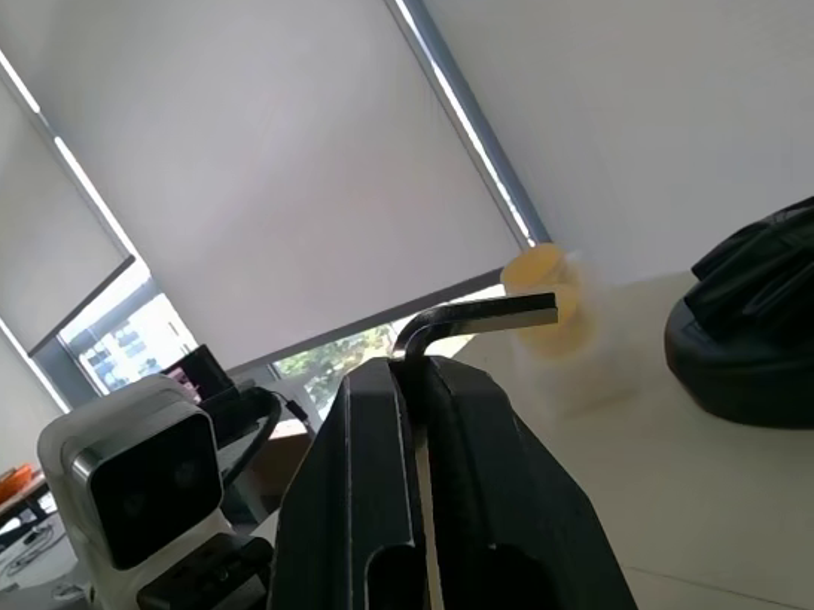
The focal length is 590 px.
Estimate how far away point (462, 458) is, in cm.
6.7
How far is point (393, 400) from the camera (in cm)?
7.8
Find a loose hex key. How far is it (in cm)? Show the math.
Position in the image: (475, 319)
Endpoints: (398, 339), (557, 300)
Size in pixels = √((557 − 398)² + (339 − 300)²) = 164 px
Real size ≈ 2.8 cm
Distance = focal length × real size ÷ size in pixels = 590 × 2.8 ÷ 164 = 10.1 cm
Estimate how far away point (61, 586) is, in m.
0.236
